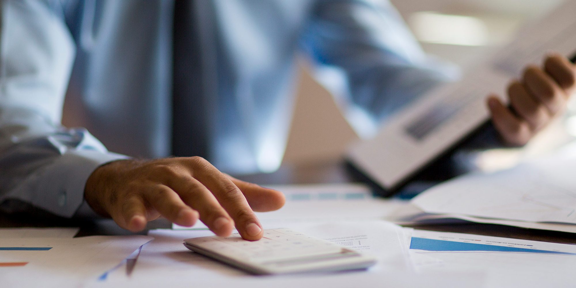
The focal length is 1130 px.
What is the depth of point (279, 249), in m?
1.314
